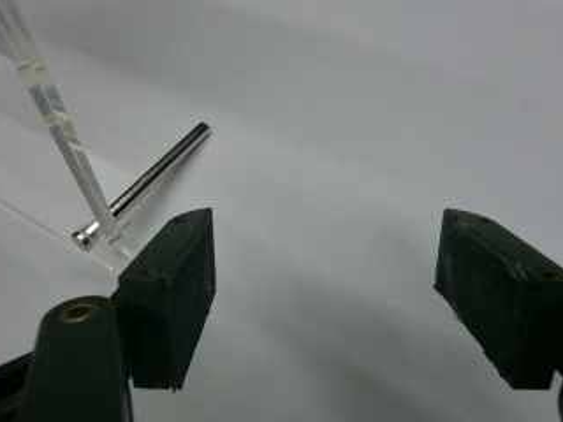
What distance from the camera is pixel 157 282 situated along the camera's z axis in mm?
66

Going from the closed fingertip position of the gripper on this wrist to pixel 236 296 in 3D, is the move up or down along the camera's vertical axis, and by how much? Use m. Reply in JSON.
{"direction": "down", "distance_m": 0.023}

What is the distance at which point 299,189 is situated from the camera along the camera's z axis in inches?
5.99

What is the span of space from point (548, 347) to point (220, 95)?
160 mm

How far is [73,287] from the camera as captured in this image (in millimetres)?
140

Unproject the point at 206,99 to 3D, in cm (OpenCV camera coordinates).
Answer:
(-3.5, -5.3, 18.2)

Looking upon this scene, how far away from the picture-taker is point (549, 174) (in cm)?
14.6

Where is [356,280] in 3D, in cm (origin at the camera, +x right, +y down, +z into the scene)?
(2.6, 2.4, 13.1)

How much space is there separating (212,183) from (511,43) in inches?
6.39

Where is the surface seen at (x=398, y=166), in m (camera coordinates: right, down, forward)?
(0.048, -0.018, 0.154)

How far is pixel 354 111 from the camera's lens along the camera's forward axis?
0.559ft

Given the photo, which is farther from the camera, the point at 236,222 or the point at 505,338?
the point at 236,222

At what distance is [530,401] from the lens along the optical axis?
109mm

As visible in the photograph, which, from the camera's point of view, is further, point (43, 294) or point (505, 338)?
point (43, 294)

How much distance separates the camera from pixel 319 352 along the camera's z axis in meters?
0.12

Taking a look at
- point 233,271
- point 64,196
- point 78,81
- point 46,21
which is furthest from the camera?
point 46,21

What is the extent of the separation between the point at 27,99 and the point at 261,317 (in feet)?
0.54

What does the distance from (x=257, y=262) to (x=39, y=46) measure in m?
0.18

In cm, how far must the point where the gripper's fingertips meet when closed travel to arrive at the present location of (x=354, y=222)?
3.4

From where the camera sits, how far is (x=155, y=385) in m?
0.07

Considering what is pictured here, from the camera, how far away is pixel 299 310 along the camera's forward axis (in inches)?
5.04

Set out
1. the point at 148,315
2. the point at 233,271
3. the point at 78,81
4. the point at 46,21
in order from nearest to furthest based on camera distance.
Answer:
the point at 148,315
the point at 233,271
the point at 78,81
the point at 46,21

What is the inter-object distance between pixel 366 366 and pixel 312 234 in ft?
0.16

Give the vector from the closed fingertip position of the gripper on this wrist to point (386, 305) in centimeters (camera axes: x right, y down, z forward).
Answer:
(2.2, 2.5, 1.4)

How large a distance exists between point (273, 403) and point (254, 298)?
0.03m

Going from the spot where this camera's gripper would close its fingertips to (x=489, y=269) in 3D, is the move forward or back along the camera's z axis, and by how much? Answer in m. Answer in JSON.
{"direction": "back", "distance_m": 0.038}

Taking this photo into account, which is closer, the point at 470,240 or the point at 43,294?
the point at 470,240
